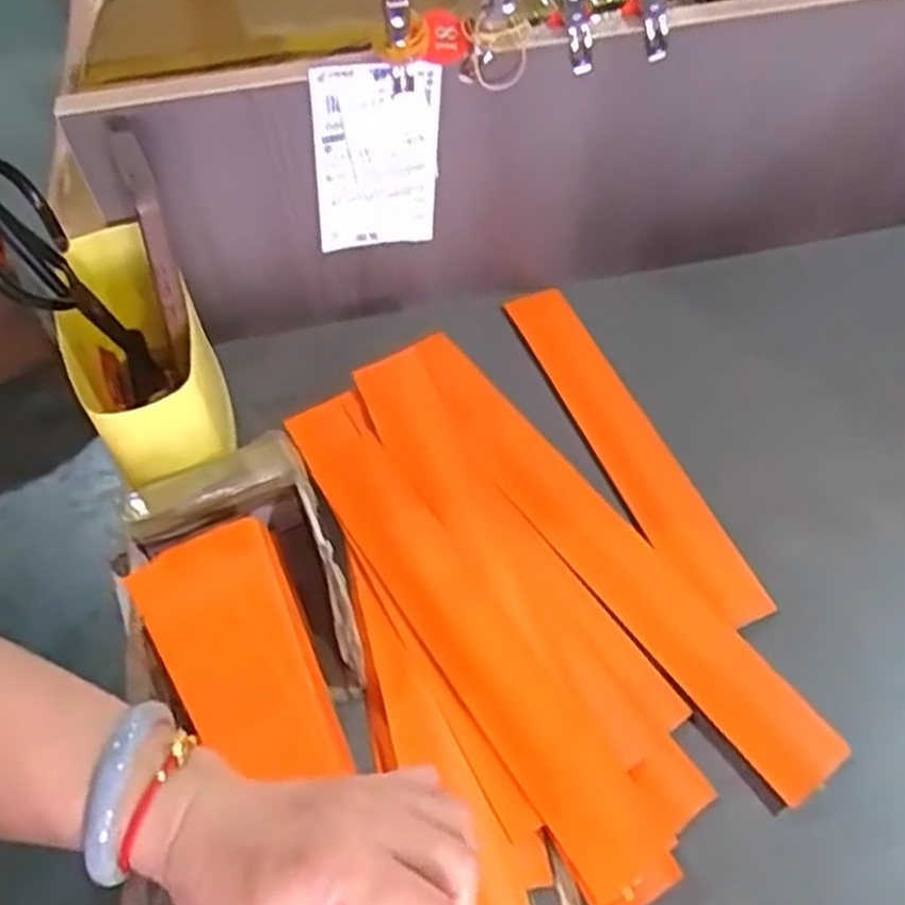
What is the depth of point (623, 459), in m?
0.527
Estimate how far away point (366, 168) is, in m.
0.526
